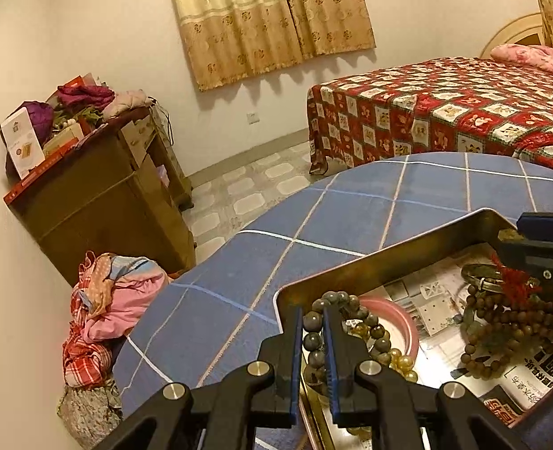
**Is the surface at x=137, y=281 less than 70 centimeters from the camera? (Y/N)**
N

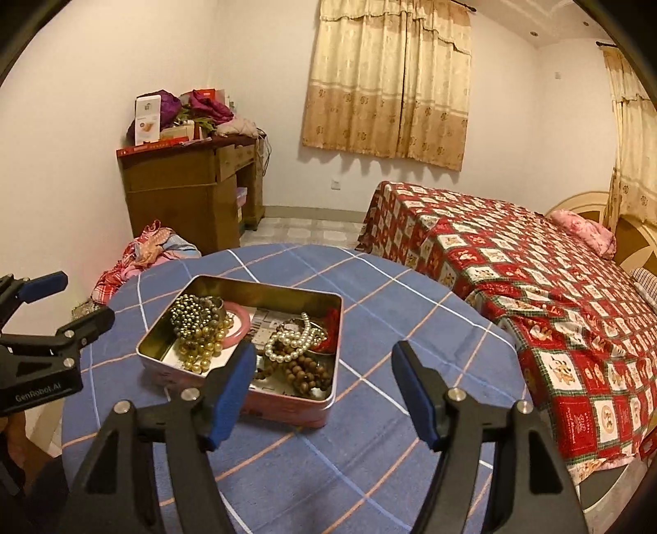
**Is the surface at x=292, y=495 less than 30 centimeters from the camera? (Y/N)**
Y

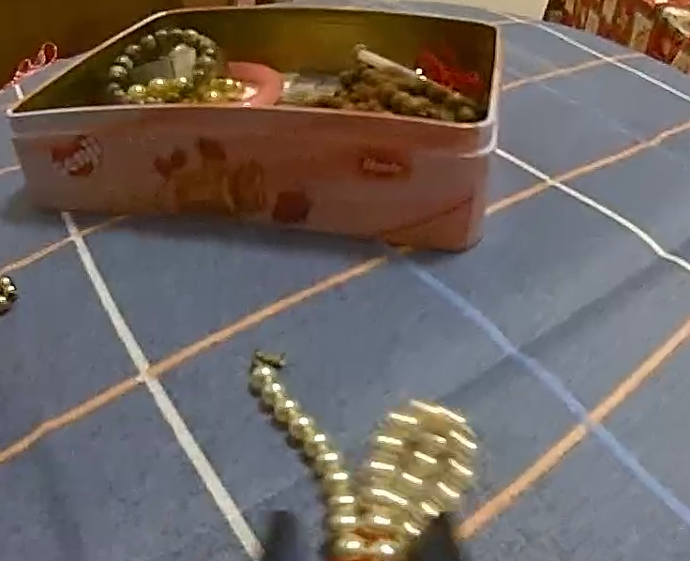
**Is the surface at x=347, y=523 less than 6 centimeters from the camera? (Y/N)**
N

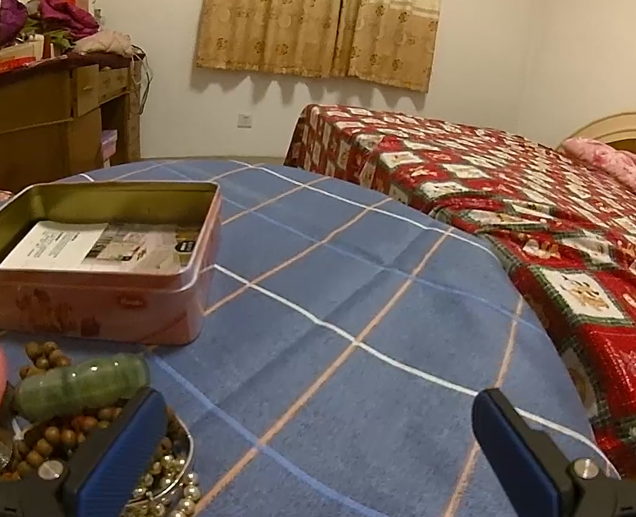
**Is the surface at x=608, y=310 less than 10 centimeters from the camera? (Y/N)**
N

